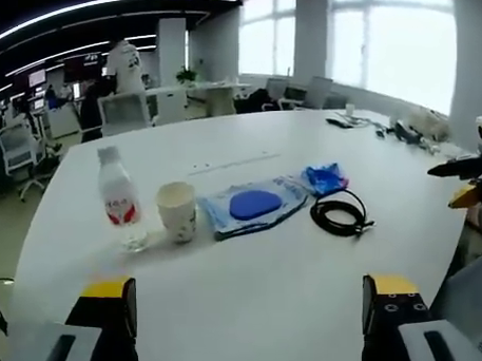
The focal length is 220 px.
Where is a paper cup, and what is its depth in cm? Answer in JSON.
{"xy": [177, 211], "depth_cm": 31.2}
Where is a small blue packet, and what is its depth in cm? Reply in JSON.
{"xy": [325, 178], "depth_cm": 52.9}
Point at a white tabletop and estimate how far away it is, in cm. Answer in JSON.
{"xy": [252, 305], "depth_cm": 25.6}
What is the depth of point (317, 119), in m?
1.211
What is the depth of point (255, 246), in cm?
35.2
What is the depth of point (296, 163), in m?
0.649
